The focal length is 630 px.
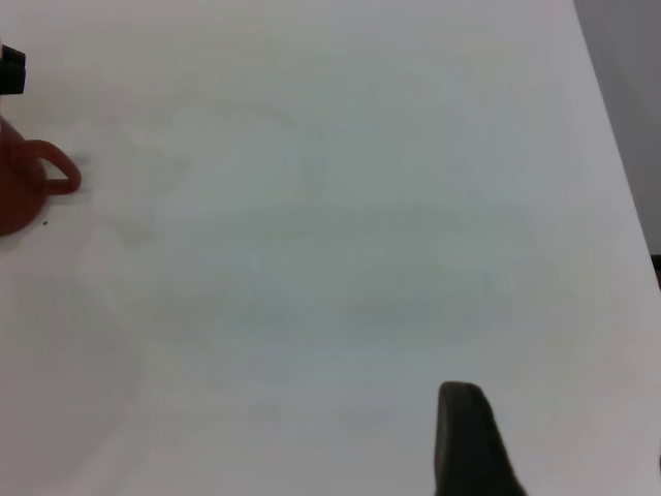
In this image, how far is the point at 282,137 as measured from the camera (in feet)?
2.00

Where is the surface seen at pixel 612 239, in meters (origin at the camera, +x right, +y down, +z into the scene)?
(0.253, -0.012, 0.558)

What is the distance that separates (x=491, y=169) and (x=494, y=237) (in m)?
0.07

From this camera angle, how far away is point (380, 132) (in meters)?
0.61

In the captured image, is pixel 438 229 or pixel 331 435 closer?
pixel 331 435

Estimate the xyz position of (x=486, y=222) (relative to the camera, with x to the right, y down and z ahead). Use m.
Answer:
(0.145, -0.027, 0.564)

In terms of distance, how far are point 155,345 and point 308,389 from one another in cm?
12.7

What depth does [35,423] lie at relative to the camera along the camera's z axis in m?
0.47

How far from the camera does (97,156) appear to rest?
1.950 ft

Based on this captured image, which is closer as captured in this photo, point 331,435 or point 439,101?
point 331,435

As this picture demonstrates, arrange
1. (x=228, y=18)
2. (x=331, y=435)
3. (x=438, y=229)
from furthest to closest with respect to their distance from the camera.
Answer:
1. (x=228, y=18)
2. (x=438, y=229)
3. (x=331, y=435)

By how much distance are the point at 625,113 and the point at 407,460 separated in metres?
0.66

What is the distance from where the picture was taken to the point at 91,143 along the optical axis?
23.71 inches

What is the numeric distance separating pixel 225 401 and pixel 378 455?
0.12 metres

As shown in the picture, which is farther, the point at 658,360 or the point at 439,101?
the point at 439,101

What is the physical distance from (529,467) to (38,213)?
1.494 ft

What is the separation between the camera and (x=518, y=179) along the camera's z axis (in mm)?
589

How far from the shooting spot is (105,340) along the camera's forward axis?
503 mm

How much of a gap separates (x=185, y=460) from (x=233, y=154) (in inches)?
11.10

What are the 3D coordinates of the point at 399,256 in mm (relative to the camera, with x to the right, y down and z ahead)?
(65, 3, 546)

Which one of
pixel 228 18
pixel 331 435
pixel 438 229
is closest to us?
pixel 331 435

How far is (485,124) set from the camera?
62.2cm

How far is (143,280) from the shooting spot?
0.53m
